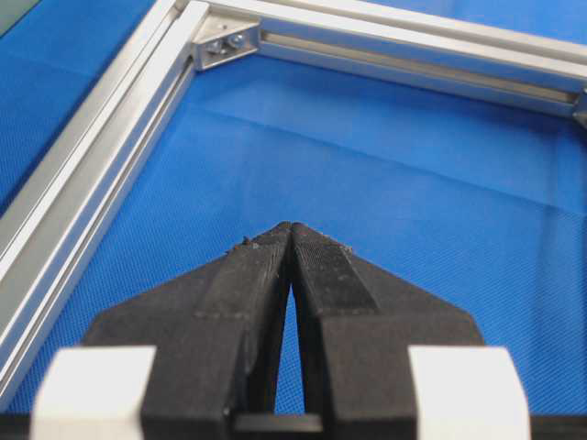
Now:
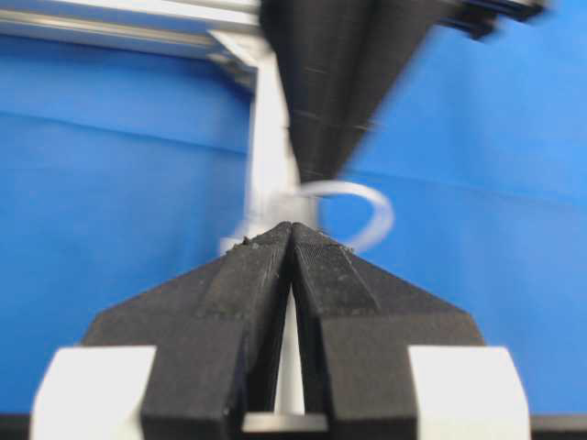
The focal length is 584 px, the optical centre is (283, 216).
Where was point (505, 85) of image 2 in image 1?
out of view
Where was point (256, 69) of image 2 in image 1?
out of view
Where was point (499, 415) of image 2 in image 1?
on the gripper
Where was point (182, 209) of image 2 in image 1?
[561, 283]
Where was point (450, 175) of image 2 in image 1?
out of view
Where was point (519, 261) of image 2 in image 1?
out of view
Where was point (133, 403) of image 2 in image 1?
on the gripper
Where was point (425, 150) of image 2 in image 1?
out of view
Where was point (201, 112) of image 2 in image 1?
[567, 175]
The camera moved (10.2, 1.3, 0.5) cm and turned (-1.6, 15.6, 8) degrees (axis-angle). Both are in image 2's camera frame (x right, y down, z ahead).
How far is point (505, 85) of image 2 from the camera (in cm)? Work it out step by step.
Match in image 1: out of view, so can't triangulate
Depth by eye ≈ 39.1 cm
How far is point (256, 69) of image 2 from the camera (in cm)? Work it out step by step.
Match in image 1: out of view, so can't triangulate
Depth by eye ≈ 32.5 cm
